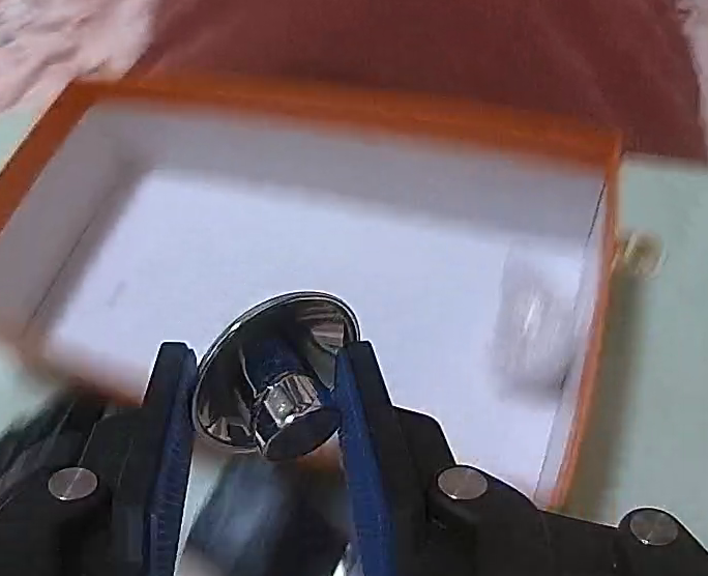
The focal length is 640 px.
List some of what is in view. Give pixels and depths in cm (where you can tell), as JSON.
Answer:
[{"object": "shiny metal knob", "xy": [275, 382], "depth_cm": 13.2}, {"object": "orange box", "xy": [594, 314]}]

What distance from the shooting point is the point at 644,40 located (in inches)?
11.56

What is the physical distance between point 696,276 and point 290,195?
0.191 metres

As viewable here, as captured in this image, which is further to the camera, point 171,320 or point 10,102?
point 10,102

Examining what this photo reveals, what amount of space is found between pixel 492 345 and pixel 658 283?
7.9 centimetres

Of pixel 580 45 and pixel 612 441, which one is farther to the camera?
pixel 580 45

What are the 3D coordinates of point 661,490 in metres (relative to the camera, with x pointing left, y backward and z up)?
(-0.116, -0.211, -0.078)

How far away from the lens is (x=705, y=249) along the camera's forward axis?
25.6cm

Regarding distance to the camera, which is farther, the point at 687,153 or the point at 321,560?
the point at 687,153

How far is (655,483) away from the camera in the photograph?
0.699 ft

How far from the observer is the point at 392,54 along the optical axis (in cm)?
30.1

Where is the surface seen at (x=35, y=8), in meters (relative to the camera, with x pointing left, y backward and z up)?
(0.350, -0.594, 0.305)

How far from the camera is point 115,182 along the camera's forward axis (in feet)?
1.023

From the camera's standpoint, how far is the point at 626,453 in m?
0.221

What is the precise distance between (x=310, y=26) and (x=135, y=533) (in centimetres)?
29.3

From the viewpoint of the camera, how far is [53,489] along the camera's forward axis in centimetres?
7.6

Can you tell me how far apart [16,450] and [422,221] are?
0.199m

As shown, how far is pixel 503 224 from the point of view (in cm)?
26.1
